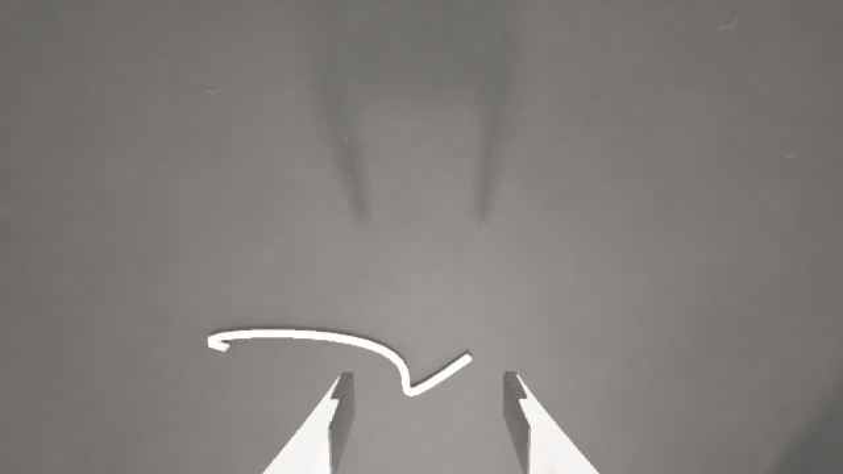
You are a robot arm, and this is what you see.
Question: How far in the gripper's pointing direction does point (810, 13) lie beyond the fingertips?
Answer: 100 mm

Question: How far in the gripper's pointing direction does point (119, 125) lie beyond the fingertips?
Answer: 107 mm

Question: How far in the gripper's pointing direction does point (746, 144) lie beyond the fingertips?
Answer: 98 mm

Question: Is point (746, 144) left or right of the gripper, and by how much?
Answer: 207 mm right

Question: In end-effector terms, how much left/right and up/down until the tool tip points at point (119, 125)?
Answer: 214 mm left, then 130 mm up

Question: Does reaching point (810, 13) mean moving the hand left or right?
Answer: right

